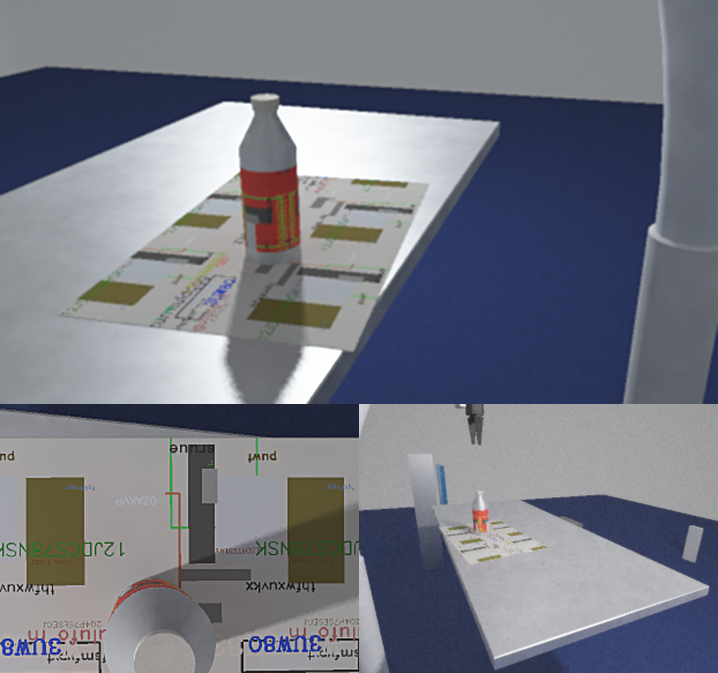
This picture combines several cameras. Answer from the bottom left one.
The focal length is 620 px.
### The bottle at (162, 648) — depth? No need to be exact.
30 cm

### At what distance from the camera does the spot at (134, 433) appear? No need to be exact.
48 cm

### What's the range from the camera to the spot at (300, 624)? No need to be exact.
49 cm

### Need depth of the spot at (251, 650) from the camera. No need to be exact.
49 cm

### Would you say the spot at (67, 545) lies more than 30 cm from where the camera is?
yes

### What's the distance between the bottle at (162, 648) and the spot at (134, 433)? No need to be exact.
23 cm

